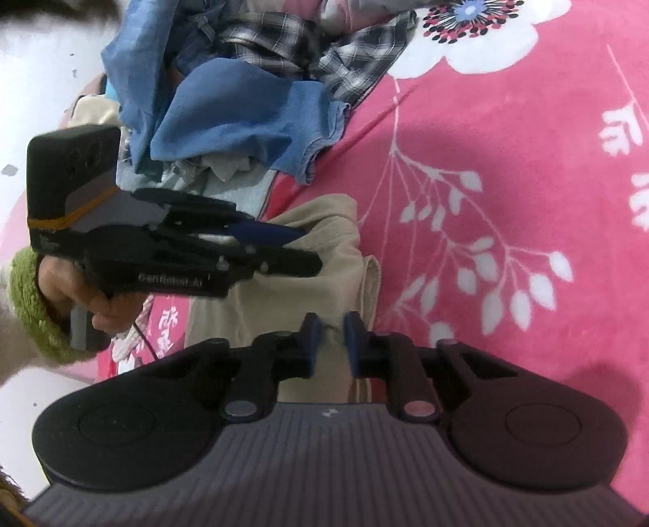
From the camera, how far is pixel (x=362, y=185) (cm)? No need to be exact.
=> 25 centimetres
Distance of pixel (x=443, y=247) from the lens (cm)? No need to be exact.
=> 17 centimetres
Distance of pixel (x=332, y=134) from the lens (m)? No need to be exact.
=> 0.29 metres
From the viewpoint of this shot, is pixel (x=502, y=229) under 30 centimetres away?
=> yes
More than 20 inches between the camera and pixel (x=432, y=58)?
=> no
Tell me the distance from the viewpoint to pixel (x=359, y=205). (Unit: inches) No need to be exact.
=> 9 inches
